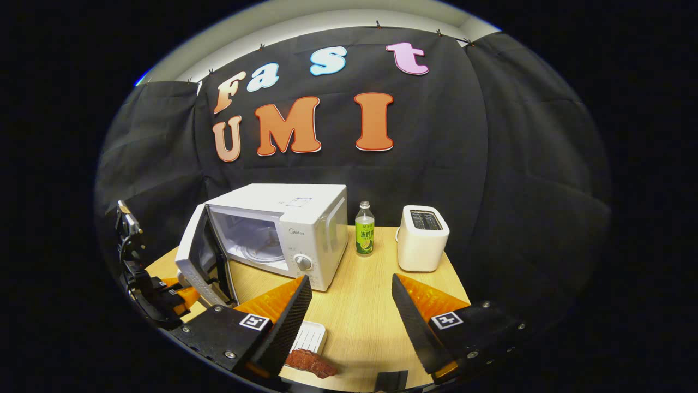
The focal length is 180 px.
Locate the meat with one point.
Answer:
[311, 361]

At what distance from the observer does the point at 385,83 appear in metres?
0.633

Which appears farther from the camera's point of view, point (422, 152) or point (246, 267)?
point (422, 152)

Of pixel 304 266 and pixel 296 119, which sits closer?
pixel 304 266

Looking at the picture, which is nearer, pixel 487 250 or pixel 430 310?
pixel 430 310

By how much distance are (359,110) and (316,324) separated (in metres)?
0.881

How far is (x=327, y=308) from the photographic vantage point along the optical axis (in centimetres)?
34.6

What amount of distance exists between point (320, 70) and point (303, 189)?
71.2 centimetres

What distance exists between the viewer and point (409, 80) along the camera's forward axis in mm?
605

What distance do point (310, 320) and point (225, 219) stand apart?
1.610 feet

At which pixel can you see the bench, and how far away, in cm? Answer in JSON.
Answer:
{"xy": [360, 305], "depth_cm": 35.2}

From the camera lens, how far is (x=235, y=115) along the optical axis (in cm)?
76.8

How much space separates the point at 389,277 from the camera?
17.95 inches

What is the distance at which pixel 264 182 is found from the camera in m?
0.888

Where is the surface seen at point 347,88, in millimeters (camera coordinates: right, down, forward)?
(-12, -605, 668)

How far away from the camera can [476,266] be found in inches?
26.35

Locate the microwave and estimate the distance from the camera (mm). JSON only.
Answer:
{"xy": [289, 229], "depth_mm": 347}

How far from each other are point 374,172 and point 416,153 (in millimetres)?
220

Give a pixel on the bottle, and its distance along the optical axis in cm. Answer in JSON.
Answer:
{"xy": [364, 229], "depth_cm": 54.1}

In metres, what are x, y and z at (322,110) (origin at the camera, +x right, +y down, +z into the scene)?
(-0.135, -0.489, 0.727)

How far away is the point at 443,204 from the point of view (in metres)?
0.760
